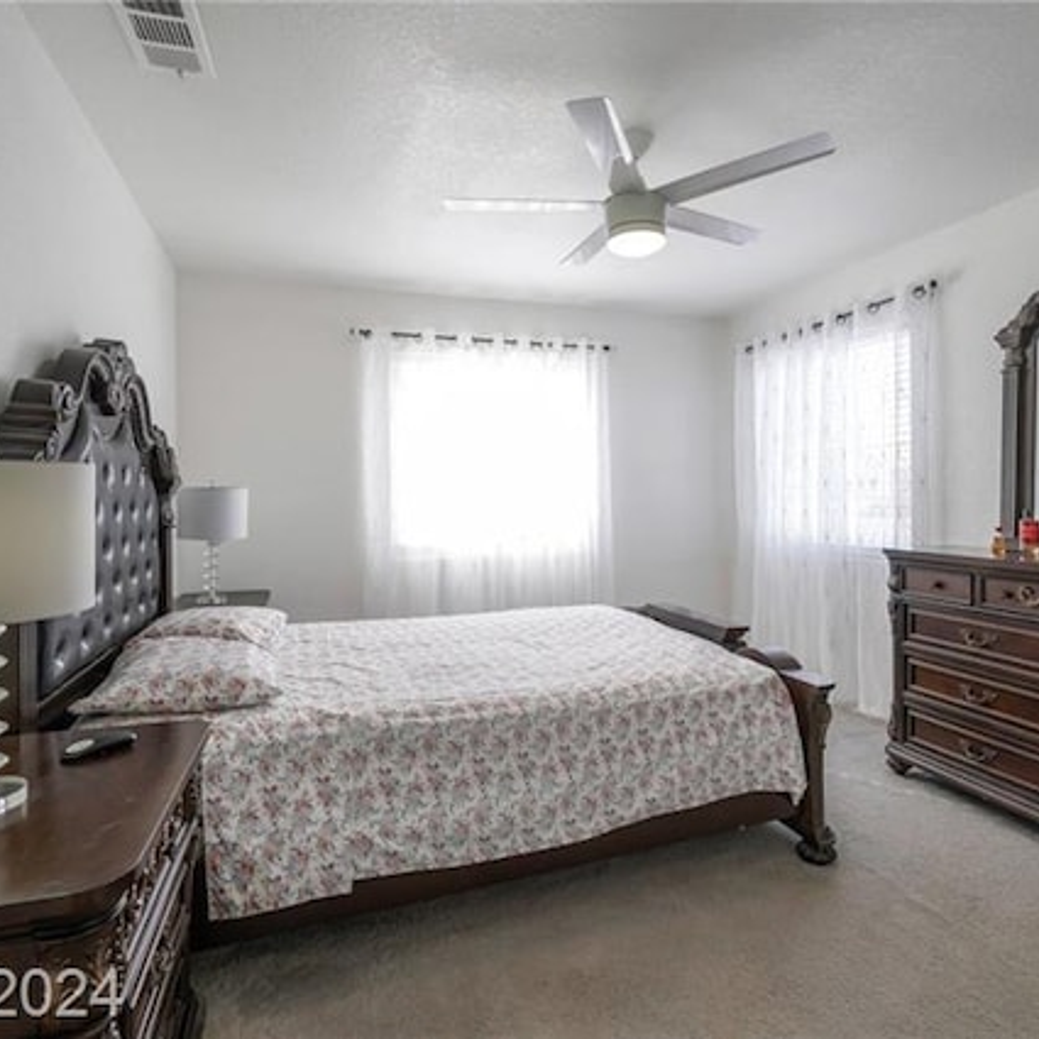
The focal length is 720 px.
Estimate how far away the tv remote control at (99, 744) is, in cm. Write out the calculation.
Opposite edges: (61, 753), (138, 735)
True size parallel to the image plane ≈ 17.2 cm
Size in pixels = √((138 − 61)² + (753 − 735)²) = 79 px
Distance from the camera = focal length × true size / size in pixels = 720 × 17.2 / 79 = 156.8 cm
